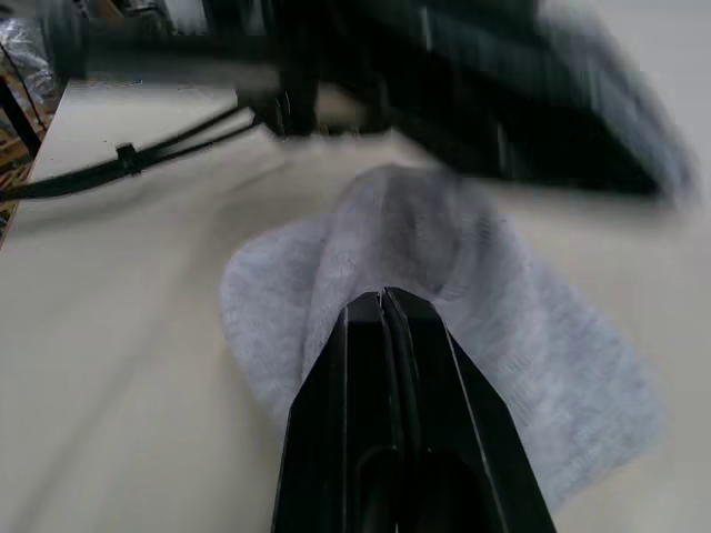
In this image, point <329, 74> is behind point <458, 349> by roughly 0.029 m.
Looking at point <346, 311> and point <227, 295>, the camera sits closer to point <346, 311>.
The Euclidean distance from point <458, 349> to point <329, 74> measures 0.069 m.
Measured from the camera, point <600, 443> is 0.085 m away.
